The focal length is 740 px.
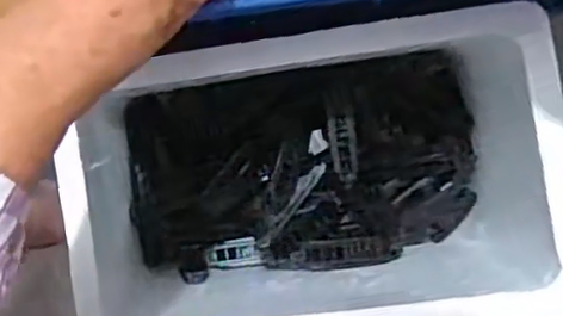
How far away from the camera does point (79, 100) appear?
25.3cm

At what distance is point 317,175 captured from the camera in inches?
22.92

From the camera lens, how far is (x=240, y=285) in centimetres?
56.4

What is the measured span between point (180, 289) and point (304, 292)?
95 mm

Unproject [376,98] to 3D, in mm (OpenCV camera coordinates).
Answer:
(69, -46, 582)

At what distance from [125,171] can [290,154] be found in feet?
0.43

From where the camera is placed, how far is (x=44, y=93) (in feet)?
0.80

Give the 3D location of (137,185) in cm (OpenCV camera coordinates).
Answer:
(-11.9, 2.3, 60.5)

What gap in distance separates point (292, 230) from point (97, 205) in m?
0.16

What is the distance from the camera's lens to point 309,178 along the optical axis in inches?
22.83

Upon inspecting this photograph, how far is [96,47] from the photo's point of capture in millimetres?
253

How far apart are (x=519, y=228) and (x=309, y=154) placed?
0.16 meters

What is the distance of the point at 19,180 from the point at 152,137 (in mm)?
369

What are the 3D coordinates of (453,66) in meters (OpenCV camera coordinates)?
(0.124, -0.069, 0.577)

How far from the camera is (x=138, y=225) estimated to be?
0.60 meters

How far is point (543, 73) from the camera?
45.9 centimetres

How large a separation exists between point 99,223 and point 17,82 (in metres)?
0.24

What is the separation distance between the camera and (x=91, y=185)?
468 mm
